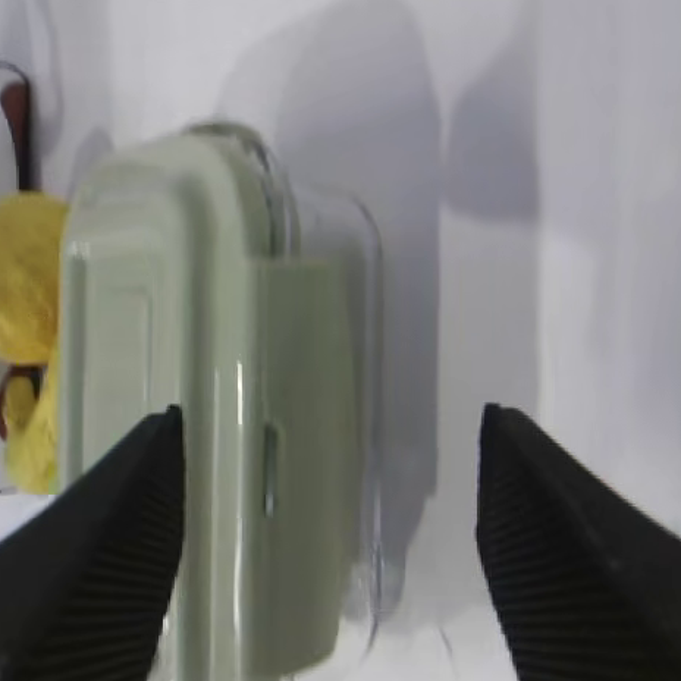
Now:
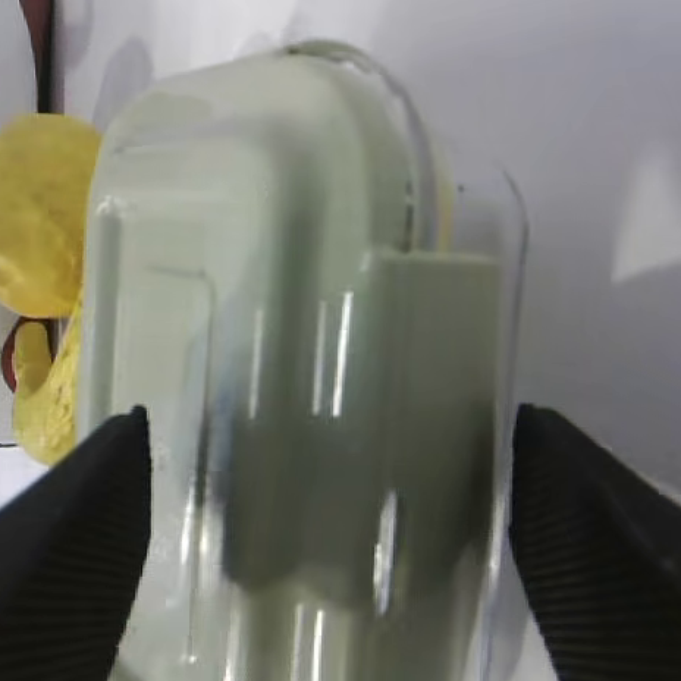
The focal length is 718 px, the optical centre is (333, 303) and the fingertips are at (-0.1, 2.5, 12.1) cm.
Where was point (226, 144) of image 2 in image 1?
[153, 196]
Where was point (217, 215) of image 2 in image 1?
[150, 246]
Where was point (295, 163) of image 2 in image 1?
[196, 205]
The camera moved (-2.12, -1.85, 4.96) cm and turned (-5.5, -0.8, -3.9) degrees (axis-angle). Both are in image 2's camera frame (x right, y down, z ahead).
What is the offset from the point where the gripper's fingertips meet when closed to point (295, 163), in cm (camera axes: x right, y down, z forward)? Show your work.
In image 1: (196, 205)
Lens distortion: small
Without the rotation = (196, 205) rotated by (5.5, 0.8, 3.9) degrees = (213, 125)
Disparity in x = 213 - 295 = -82 px
Pixels from centre = 213 - 333 = -120 px
Depth = (focal length * move right - pixels from centre * move ahead) / disparity = (718 * (-2.12) - (-120) * 4.96) / (-82) = (-1522.16 - (-595.2)) / (-82) = -926.96 / (-82) = 11.3 cm
Right of the camera = (x - centre x) * depth / focal length = (295 - 333) * 11.3 / 718 = -0.6 cm
Down from the camera = (y - centre y) * depth / focal length = (163 - 303) * 11.3 / 718 = -2.2 cm
Offset = (right, down, depth) - fingertips = (-0.6, -2.2, 11.3) - (-0.1, 2.5, 12.1) = (-0.5, -4.7, -0.8) cm
Would the fingertips close on that exact spot? no
